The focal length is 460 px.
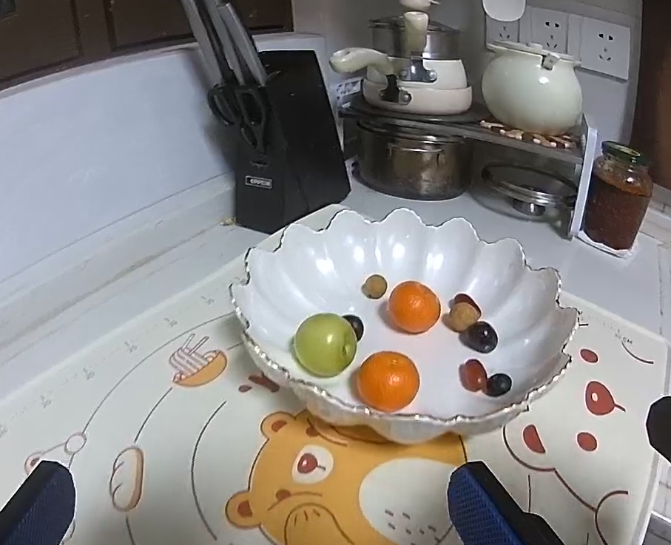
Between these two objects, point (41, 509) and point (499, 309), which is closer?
point (41, 509)

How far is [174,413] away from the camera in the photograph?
0.330 metres

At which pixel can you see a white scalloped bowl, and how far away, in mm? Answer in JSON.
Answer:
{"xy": [525, 292], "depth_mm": 406}

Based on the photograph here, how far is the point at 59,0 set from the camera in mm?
397

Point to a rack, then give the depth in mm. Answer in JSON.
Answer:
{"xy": [421, 129], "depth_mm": 654}

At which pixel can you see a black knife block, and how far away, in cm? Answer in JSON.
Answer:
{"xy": [290, 143], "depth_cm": 53.8}

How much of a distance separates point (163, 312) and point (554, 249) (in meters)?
0.512

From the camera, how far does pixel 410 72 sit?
2.054 ft

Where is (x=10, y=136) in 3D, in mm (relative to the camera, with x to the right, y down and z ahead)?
(-314, -151, 357)

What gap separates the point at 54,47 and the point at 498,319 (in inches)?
22.48

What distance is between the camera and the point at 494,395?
0.334 metres

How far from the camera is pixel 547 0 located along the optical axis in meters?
0.607

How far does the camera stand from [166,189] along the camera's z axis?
1.808 ft

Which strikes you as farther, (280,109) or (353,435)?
(280,109)

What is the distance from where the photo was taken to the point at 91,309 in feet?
1.474

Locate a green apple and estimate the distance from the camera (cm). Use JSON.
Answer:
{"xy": [325, 345], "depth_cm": 33.4}

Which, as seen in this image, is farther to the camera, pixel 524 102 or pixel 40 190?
pixel 524 102

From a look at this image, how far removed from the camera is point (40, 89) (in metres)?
0.368

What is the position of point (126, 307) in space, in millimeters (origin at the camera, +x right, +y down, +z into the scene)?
(-223, 35, 451)

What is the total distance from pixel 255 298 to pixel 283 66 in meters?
0.301

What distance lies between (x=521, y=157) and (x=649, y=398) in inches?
20.53
